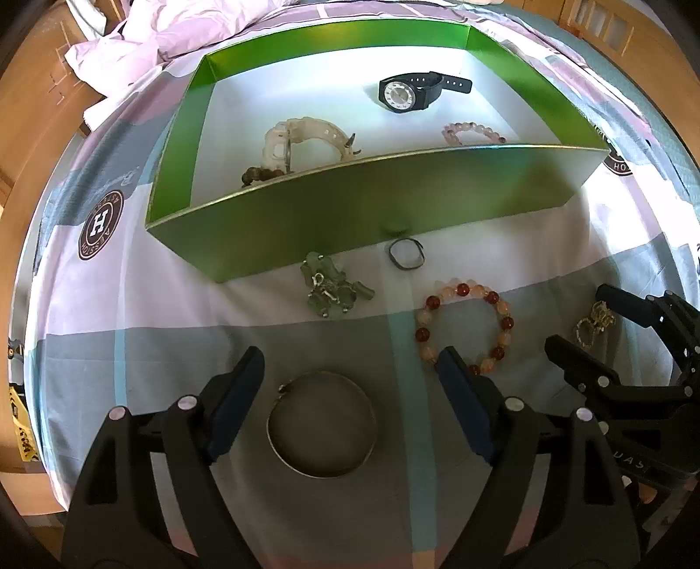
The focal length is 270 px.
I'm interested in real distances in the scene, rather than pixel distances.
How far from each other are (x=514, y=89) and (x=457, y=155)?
7.03 inches

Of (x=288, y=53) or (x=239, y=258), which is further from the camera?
(x=288, y=53)

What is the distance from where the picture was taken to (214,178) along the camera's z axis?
0.577ft

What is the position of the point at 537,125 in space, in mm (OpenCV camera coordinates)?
(162, -131, 162)

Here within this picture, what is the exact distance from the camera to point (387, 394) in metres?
0.131

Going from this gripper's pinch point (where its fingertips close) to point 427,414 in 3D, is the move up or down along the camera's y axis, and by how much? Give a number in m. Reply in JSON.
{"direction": "down", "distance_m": 0.037}

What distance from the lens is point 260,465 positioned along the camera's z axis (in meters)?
0.118

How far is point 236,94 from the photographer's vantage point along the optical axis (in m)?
0.207

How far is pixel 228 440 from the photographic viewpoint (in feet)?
0.228

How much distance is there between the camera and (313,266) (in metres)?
0.143

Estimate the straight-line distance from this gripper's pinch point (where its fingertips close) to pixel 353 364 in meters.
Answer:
0.013

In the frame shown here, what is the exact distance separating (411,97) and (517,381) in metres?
0.221

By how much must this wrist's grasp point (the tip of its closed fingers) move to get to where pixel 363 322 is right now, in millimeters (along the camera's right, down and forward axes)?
(8, -11, 14)

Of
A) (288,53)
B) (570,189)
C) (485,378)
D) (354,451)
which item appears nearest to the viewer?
(485,378)

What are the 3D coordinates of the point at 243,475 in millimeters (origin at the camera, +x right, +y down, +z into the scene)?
(-61, 113, 115)

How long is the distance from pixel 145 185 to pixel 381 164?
0.232m

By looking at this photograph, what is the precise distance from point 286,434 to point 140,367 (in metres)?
0.114

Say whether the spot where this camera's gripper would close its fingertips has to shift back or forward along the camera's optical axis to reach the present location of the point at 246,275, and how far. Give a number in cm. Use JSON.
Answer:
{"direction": "forward", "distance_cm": 2.5}

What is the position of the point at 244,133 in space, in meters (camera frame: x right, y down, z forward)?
(-0.094, -0.129, 0.202)

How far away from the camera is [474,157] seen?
0.325 feet

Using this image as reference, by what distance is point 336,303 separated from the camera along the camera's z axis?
13.8cm

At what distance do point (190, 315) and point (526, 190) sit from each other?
224 millimetres

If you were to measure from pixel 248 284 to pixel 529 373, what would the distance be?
0.586ft

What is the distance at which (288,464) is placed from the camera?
11.5 centimetres

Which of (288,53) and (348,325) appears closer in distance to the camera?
(348,325)

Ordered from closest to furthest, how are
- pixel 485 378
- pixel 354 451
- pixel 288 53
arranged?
pixel 485 378
pixel 354 451
pixel 288 53

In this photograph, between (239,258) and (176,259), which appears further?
(176,259)
